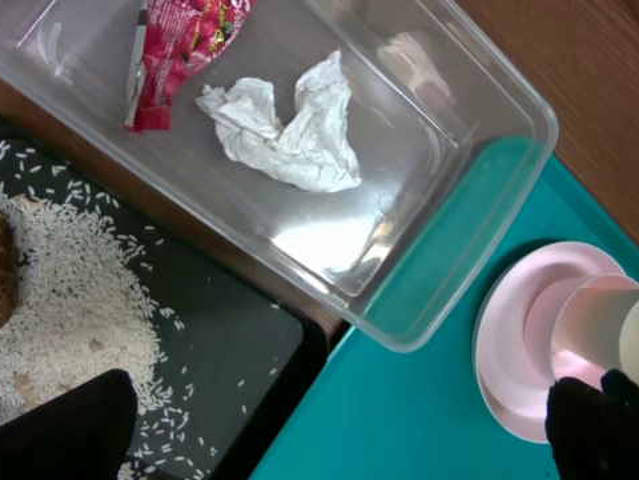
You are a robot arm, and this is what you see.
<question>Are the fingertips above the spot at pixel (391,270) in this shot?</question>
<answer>No</answer>
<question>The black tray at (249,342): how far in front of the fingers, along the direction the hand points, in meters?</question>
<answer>0.192 m</answer>
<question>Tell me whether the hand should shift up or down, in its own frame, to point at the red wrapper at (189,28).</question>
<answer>Up</answer>
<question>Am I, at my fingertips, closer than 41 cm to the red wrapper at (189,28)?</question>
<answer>Yes</answer>
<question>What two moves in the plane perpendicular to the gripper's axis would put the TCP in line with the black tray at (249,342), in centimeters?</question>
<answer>7.2 cm left, 14.2 cm down</answer>
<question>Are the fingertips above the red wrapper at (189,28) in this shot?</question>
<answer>No</answer>
